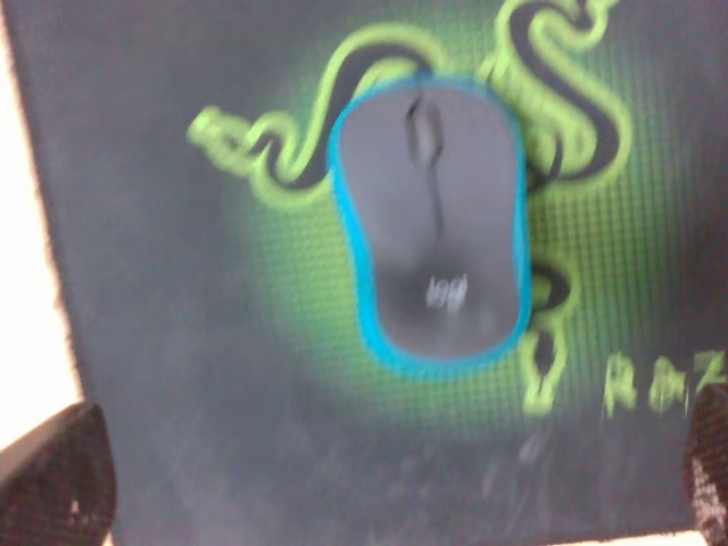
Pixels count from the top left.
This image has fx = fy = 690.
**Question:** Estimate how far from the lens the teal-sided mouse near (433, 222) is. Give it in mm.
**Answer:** 214mm

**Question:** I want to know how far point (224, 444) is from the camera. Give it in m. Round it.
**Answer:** 0.25m

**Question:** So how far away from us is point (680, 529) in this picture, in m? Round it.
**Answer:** 0.25m

